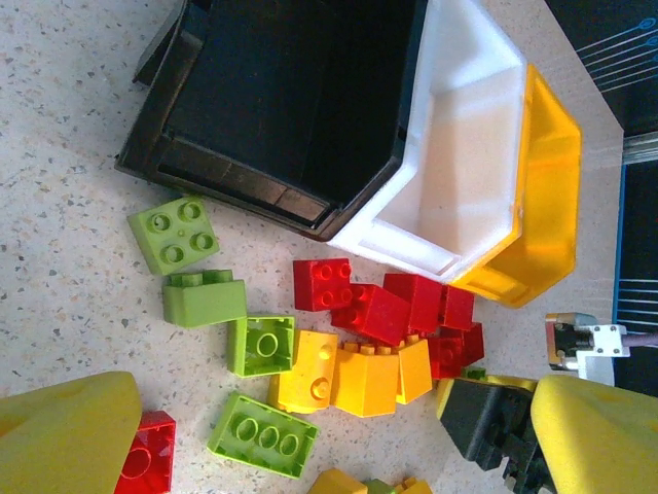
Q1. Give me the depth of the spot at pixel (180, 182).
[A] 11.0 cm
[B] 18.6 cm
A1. [B] 18.6 cm

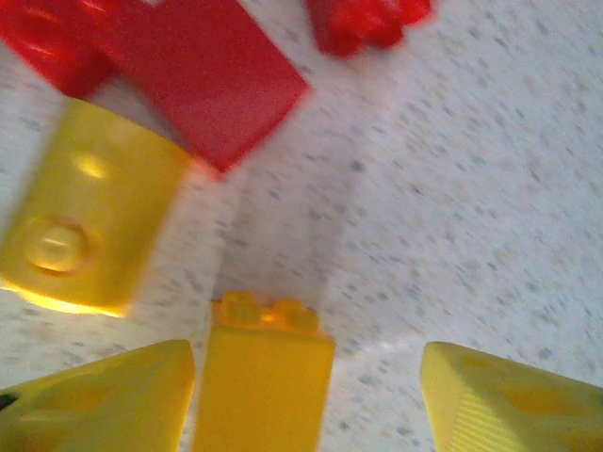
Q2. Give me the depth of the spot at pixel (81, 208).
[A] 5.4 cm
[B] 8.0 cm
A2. [B] 8.0 cm

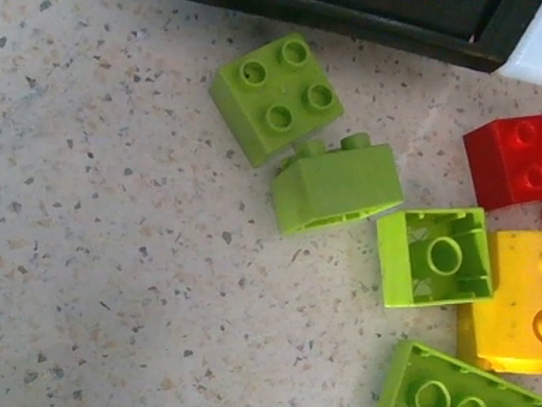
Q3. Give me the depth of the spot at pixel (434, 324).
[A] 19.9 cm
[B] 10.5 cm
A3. [A] 19.9 cm

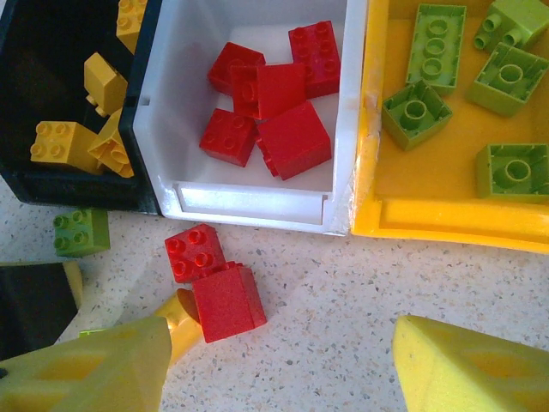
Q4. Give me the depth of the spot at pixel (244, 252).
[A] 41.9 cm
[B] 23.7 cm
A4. [B] 23.7 cm

